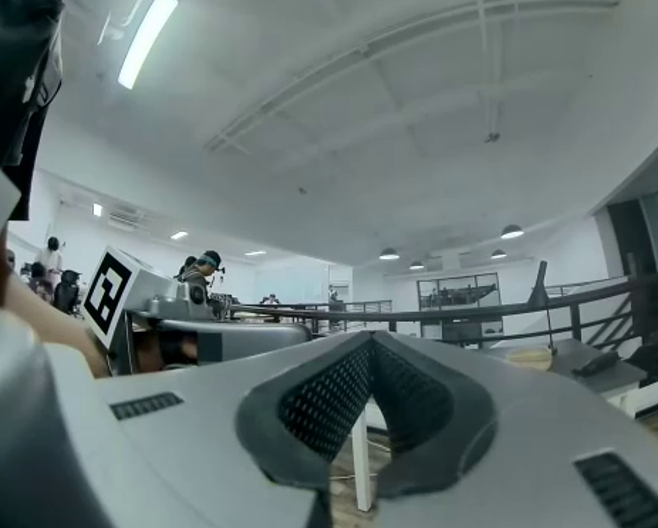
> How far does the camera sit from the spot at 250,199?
Roughly 466.1cm
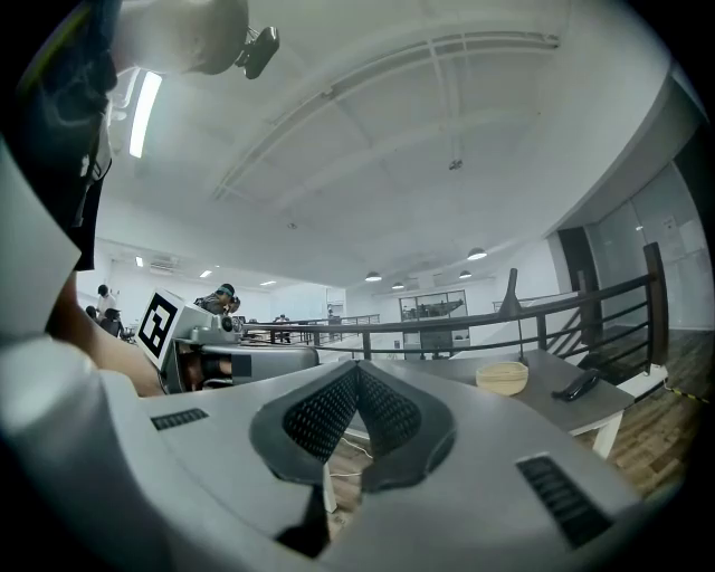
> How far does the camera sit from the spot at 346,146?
Roughly 231.3cm
